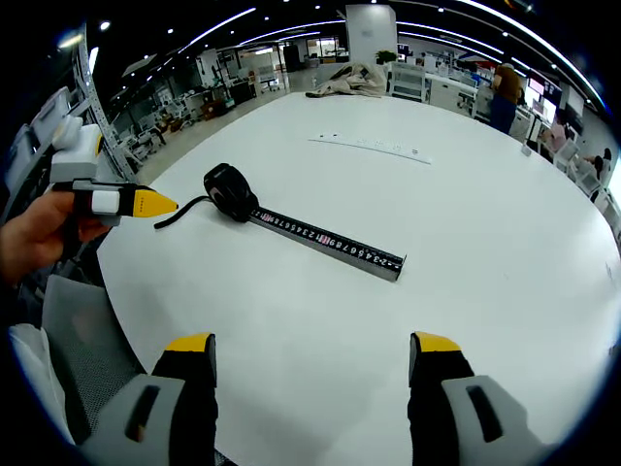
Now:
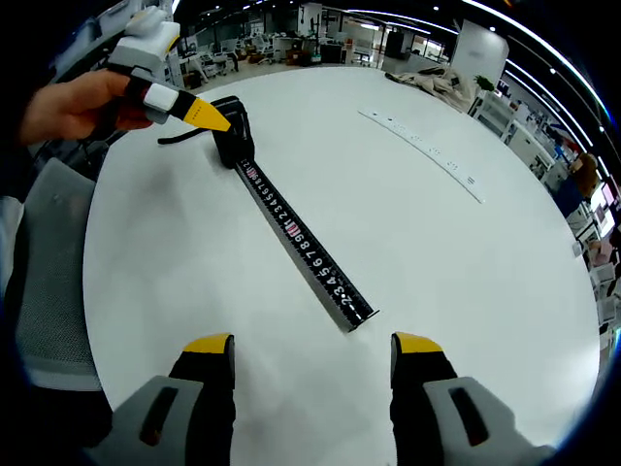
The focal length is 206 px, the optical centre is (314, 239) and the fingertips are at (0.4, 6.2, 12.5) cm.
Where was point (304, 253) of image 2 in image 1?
[342, 250]
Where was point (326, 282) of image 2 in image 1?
[366, 258]
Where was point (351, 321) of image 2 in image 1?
[395, 271]
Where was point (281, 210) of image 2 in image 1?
[308, 231]
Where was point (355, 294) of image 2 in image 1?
[386, 255]
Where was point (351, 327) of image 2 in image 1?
[396, 275]
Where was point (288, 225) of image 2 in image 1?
[320, 238]
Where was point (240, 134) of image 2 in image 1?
[242, 194]
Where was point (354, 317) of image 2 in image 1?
[395, 267]
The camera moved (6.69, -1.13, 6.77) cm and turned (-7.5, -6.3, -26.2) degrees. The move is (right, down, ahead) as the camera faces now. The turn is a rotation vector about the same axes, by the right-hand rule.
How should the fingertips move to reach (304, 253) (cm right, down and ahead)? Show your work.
Same point in image 1: (342, 250)
Lens distortion: small
Without the rotation = (342, 250) rotated by (7.5, 6.3, 26.2) degrees = (363, 240)
Disparity in x = 363 - 304 = 59 px
Pixels from centre = 363 - 314 = 49 px
Depth = (focal length * move right - pixels from centre * move ahead) / disparity = (206 * 6.69 - 49 * 6.77) / 59 = (1378.14 - 331.73) / 59 = 1046.41 / 59 = 17.7 cm
Right of the camera = (x - centre x) * depth / focal length = (304 - 314) * 17.7 / 206 = -0.9 cm
Down from the camera = (y - centre y) * depth / focal length = (253 - 239) * 17.7 / 206 = 1.2 cm
From the fingertips = (right, down, depth) - fingertips = (-0.9, 1.2, 17.7) - (0.4, 6.2, 12.5) = (-1.3, -5.0, 5.2) cm
Between the fingers? no
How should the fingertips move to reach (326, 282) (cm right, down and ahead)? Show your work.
Same point in image 1: (366, 258)
Lens distortion: small
Without the rotation = (366, 258) rotated by (7.5, 6.3, 26.2) degrees = (381, 259)
Disparity in x = 381 - 326 = 55 px
Pixels from centre = 381 - 314 = 67 px
Depth = (focal length * move right - pixels from centre * move ahead) / disparity = (206 * 6.69 - 67 * 6.77) / 55 = (1378.14 - 453.59) / 55 = 924.55 / 55 = 16.8 cm
Right of the camera = (x - centre x) * depth / focal length = (326 - 314) * 16.8 / 206 = 1.0 cm
Down from the camera = (y - centre y) * depth / focal length = (282 - 239) * 16.8 / 206 = 3.5 cm
From the fingertips = (right, down, depth) - fingertips = (1.0, 3.5, 16.8) - (0.4, 6.2, 12.5) = (0.6, -2.7, 4.3) cm
Between the fingers? no
